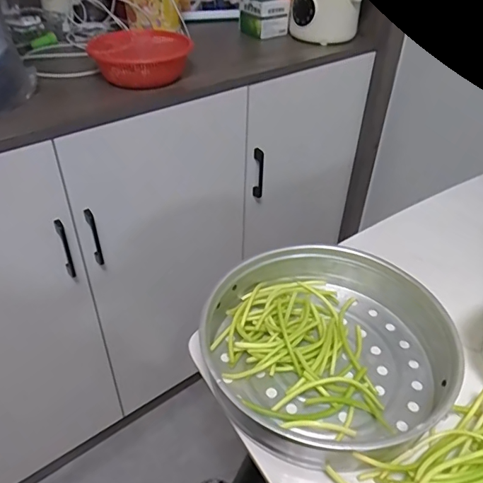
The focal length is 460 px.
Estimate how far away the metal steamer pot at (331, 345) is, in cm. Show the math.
Opposite edges: (201, 355), (464, 355)
True size ≈ 28.9 cm
Apparent size = 464 - 201 = 263 px
Depth = focal length × true size / apparent size = 460 × 28.9 / 263 = 50.5 cm
